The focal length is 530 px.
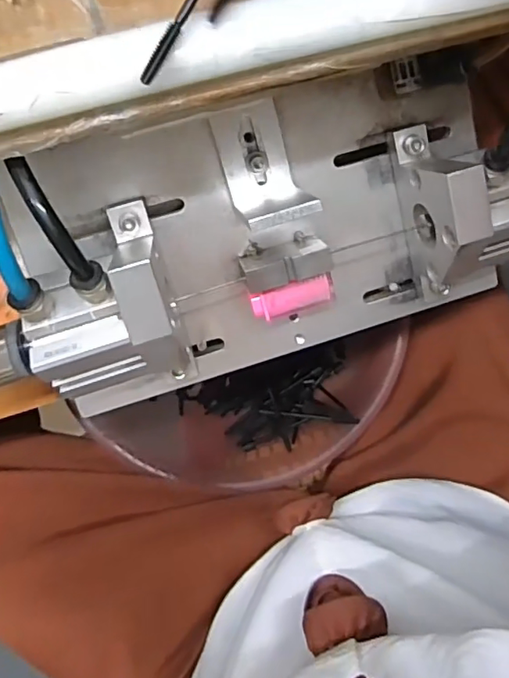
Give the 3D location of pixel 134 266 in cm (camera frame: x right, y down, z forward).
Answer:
(-5.3, -3.5, 23.5)

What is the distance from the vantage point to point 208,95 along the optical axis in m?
0.20

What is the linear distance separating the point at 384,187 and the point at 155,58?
0.568ft

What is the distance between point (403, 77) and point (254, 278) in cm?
13.8

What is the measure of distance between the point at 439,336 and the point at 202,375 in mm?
286

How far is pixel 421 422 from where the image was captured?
516 millimetres

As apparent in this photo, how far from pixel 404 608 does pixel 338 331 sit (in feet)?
0.60

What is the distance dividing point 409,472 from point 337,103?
13.78 inches

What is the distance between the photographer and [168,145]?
284 millimetres

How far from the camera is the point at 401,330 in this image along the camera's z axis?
21.51 inches

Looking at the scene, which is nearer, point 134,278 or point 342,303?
point 134,278

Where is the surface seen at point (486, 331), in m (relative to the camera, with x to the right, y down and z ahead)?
(0.219, -0.014, 0.501)

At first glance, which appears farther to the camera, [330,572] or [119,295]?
[330,572]

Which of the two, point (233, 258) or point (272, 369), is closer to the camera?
point (233, 258)

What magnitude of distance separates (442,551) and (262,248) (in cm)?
26.3

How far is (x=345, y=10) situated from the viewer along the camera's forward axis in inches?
7.34

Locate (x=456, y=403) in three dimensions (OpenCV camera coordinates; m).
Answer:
(0.185, 0.051, 0.502)

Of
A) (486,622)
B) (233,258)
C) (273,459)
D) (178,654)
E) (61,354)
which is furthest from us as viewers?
(273,459)

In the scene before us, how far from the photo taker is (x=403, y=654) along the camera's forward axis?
286 mm

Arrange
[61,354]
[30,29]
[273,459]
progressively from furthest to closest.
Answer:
[273,459]
[61,354]
[30,29]

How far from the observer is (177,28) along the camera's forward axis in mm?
179

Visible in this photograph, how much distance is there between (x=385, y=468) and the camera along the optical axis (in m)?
0.52

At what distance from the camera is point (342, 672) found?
301mm
